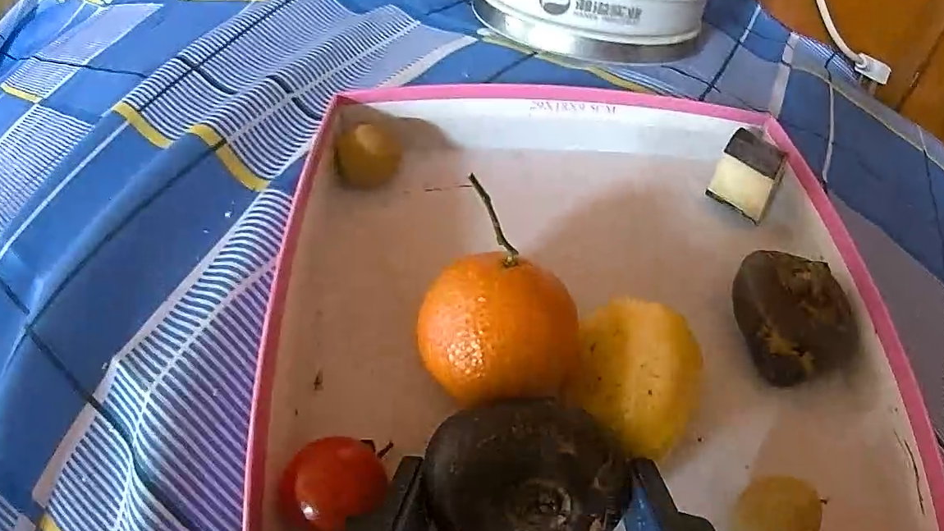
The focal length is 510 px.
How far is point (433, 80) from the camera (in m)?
0.224
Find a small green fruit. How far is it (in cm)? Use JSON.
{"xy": [367, 153], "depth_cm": 16.7}
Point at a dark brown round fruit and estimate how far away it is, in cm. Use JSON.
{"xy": [529, 509], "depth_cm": 10.1}
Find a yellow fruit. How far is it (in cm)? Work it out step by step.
Position in the image: (640, 373)
Edge pixels: (577, 365), (700, 390)
Apparent size = √((700 − 577)² + (390 − 365)²) = 126 px
True size ≈ 3.2 cm
Distance from the camera = focal length × true size ÷ apparent size = 510 × 3.2 ÷ 126 = 13.0 cm
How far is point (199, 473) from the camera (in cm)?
11.0
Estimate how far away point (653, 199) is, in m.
0.190
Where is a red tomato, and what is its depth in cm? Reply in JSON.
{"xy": [332, 484], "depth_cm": 10.5}
